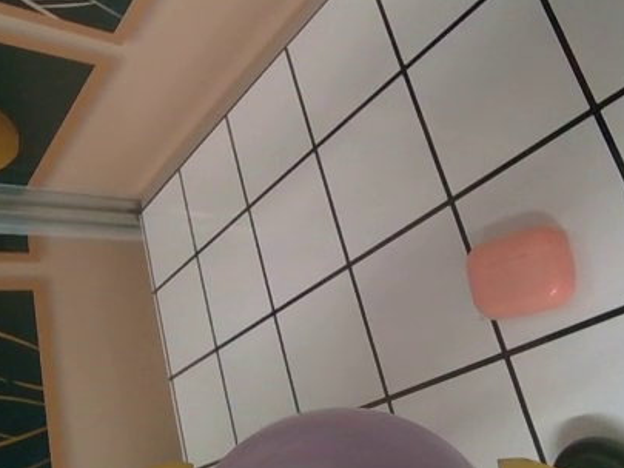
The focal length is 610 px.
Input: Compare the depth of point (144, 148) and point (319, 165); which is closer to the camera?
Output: Point (319, 165)
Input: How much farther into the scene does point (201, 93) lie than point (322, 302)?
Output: 138 millimetres
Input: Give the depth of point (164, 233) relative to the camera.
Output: 676 millimetres
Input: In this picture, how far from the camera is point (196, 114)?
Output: 628 millimetres
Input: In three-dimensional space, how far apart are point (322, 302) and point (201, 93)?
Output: 262 millimetres
